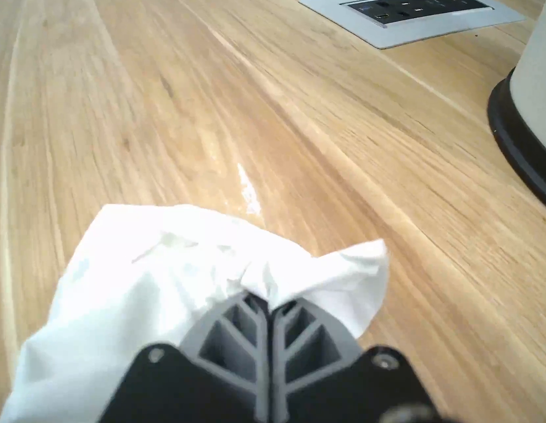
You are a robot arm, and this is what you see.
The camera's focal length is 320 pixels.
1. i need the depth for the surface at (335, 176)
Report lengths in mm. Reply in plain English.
The z-distance from the camera to the surface at (335, 176) is 159 mm.
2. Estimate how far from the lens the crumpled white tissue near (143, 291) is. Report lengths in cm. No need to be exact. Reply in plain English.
The estimated depth of the crumpled white tissue near (143, 291) from the camera is 12 cm.
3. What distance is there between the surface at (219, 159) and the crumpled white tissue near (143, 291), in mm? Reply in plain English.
As the crow flies, the surface at (219, 159) to the crumpled white tissue near (143, 291) is 77 mm.
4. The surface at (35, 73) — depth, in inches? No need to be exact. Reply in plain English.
The surface at (35, 73) sits 9 in from the camera.
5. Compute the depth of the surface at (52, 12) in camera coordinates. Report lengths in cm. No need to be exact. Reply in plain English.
From where the picture was taken, the surface at (52, 12) is about 31 cm away.
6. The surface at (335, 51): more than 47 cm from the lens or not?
no
